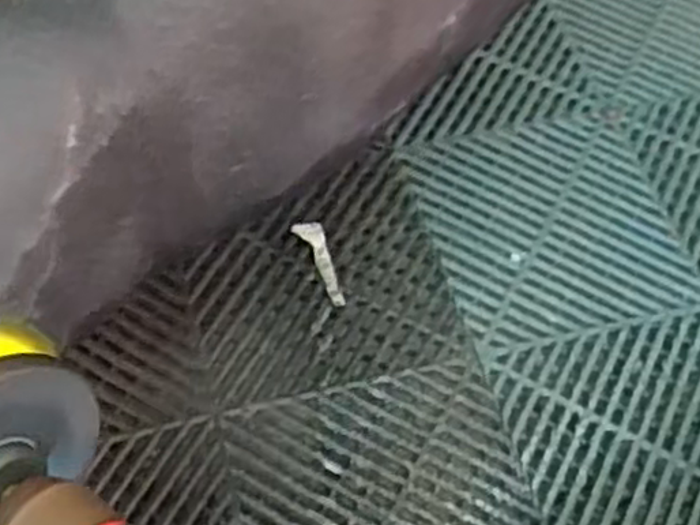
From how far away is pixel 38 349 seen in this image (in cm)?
37.0

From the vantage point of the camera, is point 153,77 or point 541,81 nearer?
point 153,77

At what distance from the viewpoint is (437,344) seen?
690 millimetres

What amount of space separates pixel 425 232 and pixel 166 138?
15.19 inches

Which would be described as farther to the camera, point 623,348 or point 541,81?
point 541,81

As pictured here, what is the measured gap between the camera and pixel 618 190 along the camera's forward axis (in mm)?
787

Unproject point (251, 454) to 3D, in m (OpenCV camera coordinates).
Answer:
(-0.068, 0.133, 0.632)

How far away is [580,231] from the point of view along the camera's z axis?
0.76 m

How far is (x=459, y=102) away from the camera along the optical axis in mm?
819

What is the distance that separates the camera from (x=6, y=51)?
319 mm

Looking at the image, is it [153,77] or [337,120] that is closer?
[153,77]

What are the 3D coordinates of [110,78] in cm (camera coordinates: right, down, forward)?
(-9.2, -7.1, 35.5)

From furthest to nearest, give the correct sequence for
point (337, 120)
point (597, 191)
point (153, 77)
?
point (597, 191) → point (337, 120) → point (153, 77)

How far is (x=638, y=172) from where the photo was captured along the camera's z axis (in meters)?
0.80

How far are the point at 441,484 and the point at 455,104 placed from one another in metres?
0.34

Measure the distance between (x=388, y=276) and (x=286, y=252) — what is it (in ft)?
0.27

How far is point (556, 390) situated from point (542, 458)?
5.5 centimetres

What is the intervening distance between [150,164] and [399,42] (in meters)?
0.15

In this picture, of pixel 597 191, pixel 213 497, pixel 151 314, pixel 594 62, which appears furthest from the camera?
pixel 594 62

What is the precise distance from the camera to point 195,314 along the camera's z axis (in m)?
0.69

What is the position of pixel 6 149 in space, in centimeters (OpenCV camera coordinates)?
(-12.4, -4.1, 32.6)

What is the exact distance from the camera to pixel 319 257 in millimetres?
718

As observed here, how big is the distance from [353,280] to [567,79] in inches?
11.33
